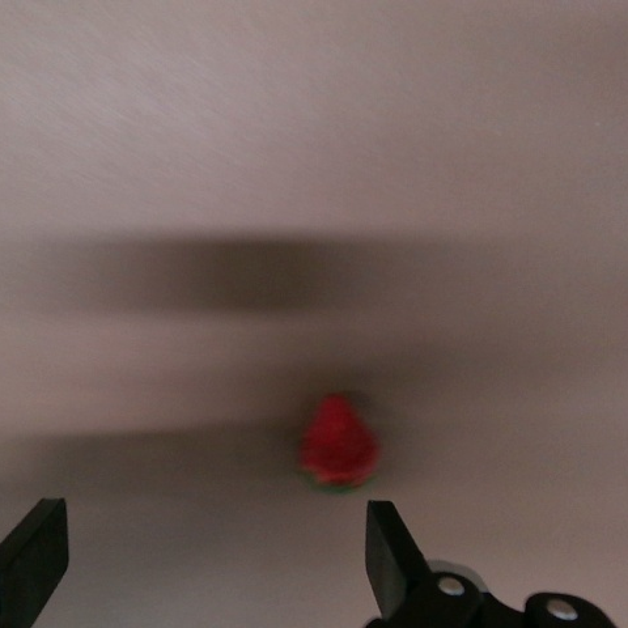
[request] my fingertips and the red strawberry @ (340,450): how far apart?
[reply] ~53 mm.
